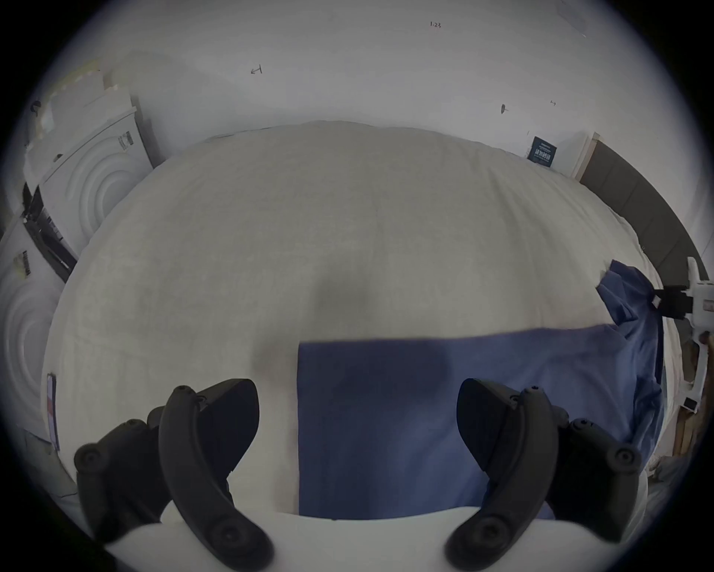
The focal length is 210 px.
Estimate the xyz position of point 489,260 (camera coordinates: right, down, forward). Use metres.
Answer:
(0.158, -0.031, 0.219)

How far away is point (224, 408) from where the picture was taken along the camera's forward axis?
0.197 feet

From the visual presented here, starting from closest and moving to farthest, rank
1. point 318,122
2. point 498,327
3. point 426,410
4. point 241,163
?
point 426,410, point 498,327, point 241,163, point 318,122

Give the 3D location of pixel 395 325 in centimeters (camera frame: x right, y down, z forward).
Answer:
(3.2, 3.2, 17.3)

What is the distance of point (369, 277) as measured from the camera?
200 millimetres

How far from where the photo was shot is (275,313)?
176 mm

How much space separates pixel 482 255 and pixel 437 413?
18.5 cm

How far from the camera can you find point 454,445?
0.112 meters

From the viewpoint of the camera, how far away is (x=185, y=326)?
0.535ft

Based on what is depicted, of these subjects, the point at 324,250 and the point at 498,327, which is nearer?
the point at 498,327

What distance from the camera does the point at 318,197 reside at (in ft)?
0.912

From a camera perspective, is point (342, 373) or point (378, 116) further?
point (378, 116)

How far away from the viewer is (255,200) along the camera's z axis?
277 millimetres

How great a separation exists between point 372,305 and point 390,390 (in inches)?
2.90

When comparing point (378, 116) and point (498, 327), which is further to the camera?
point (378, 116)

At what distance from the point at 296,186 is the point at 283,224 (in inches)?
3.87

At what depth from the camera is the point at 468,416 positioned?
0.079 m

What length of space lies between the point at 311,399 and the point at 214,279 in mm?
162

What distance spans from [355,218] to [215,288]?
0.586 feet

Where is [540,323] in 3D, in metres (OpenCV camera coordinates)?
(0.202, 0.040, 0.173)

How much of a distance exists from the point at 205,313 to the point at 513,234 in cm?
40.5

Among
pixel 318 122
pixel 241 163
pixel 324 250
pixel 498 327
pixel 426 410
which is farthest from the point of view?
pixel 318 122

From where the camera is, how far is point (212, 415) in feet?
0.169
